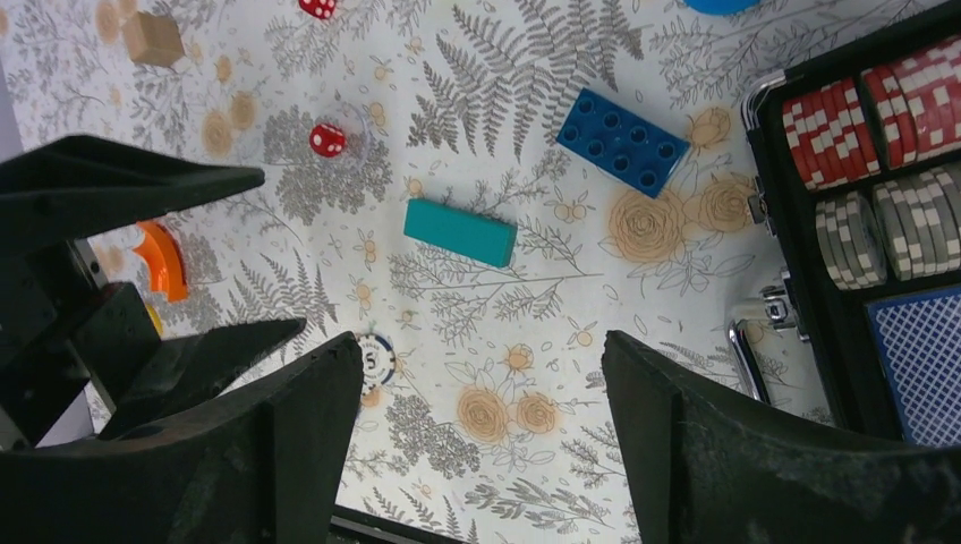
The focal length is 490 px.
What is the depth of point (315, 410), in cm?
10.7
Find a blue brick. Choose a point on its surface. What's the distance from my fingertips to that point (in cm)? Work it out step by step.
Where the fingertips would meet: pixel (482, 338), depth ~ 14.9 cm
Blue brick: pixel (622, 144), depth ~ 25.5 cm
Forward = object depth - fingertip depth = 25.5 - 14.9 = 10.6 cm
Right of the fingertips ~ 7.2 cm
Down from the fingertips ~ -8.8 cm
Distance = sqrt(forward**2 + right**2 + down**2) = sqrt(10.6**2 + 7.2**2 + (-8.8)**2) = 15.5 cm
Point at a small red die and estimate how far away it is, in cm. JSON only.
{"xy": [329, 141], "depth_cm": 33.6}
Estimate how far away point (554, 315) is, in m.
0.303
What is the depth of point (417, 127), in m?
0.323
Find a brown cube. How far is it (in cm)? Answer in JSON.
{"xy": [151, 34], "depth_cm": 39.9}
